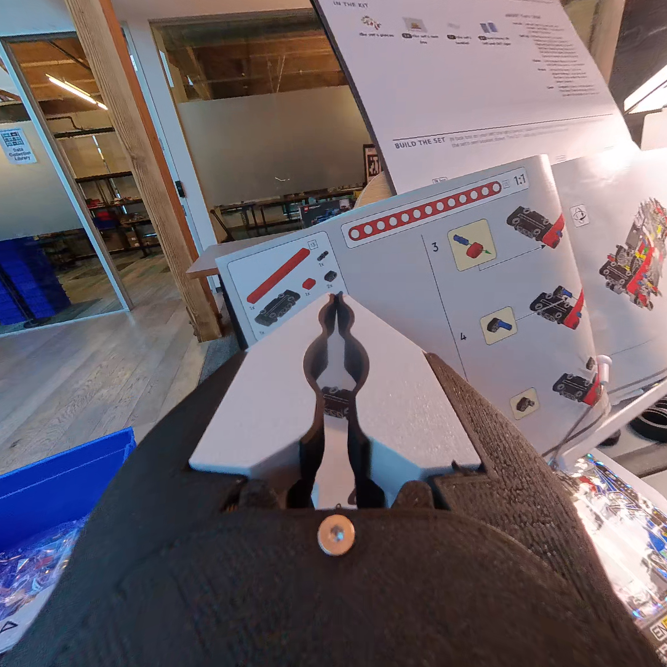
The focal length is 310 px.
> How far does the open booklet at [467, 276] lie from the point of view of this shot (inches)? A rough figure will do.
7 in
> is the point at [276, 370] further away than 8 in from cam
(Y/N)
N
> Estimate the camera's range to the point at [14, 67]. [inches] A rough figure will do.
97 in
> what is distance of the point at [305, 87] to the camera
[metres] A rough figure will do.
3.15 m
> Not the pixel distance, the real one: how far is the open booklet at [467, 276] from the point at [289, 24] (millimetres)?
3914 mm
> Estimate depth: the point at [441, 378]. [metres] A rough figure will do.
0.09 m
